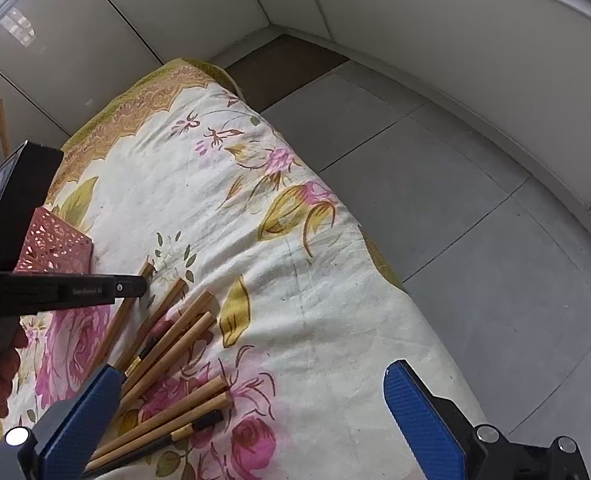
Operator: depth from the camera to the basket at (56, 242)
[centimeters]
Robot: 27 centimeters.
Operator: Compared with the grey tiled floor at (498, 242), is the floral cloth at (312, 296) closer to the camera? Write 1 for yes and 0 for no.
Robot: 1
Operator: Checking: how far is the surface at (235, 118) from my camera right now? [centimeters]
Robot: It's roughly 35 centimeters from the lens.
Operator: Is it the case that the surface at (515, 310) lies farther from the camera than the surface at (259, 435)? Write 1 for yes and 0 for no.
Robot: 1
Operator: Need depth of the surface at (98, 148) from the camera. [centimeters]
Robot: Maybe 45 centimeters.
